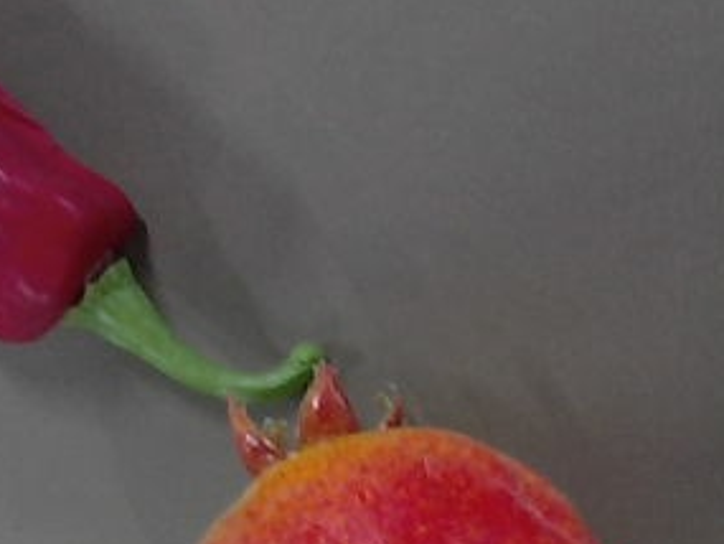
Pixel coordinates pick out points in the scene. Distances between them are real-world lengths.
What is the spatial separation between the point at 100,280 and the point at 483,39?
0.09 meters

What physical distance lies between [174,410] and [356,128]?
74mm

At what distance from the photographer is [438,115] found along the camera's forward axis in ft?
0.78

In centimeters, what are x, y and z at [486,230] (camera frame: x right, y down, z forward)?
(2.5, -0.8, 23.6)

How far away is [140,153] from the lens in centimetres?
25.5

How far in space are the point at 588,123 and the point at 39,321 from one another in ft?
0.39

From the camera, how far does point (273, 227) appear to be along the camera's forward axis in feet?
0.81

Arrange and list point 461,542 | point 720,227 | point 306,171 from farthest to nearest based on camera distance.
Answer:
1. point 306,171
2. point 720,227
3. point 461,542

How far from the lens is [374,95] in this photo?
0.24m

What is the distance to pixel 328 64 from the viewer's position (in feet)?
0.80

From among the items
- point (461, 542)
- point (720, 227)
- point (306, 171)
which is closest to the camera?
point (461, 542)

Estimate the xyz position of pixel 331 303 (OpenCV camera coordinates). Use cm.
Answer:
(-0.6, 0.7, 24.6)

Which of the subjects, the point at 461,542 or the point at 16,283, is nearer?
the point at 461,542

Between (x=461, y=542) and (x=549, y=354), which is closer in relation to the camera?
(x=461, y=542)

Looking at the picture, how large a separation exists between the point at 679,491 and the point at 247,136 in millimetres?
112

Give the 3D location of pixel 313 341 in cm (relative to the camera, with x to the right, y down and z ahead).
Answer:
(-1.0, 1.5, 24.8)

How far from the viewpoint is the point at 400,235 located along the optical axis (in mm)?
241

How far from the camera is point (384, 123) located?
24.0 centimetres

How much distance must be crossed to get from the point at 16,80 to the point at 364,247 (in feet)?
0.30

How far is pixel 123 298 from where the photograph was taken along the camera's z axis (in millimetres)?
246

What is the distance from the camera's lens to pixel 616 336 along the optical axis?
23.2cm

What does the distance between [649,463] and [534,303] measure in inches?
1.46
